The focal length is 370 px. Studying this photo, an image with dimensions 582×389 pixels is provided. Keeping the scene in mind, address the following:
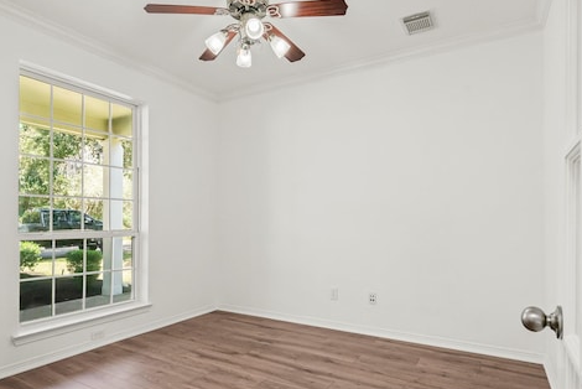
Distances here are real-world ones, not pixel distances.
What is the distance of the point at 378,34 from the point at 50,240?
3.31m

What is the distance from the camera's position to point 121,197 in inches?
143

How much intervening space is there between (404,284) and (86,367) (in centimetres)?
281

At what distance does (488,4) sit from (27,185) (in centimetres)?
381

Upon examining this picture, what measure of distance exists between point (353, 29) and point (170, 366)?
310 centimetres

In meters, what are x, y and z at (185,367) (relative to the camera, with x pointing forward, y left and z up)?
(2.71, 0.82, -1.34)

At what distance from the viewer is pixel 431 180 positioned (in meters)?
3.43

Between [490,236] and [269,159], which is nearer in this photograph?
[490,236]

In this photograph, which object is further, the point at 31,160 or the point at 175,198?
the point at 175,198

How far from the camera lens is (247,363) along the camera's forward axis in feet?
9.23

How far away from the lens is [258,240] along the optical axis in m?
4.33

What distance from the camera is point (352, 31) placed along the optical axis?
3225 mm

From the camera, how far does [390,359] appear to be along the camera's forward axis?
9.61ft

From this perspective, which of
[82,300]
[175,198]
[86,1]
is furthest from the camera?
[175,198]

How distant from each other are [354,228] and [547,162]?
1645 millimetres

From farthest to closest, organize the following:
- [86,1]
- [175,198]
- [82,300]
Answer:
[175,198] → [82,300] → [86,1]

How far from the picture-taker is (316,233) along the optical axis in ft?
13.0

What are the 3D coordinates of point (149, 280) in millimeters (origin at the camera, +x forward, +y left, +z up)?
(3673, 1475, -896)

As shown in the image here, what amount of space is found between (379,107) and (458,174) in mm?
990

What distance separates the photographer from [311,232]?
3994mm

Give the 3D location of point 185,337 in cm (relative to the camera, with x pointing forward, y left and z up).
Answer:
(342, 103, -139)

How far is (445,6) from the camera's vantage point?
2918 mm
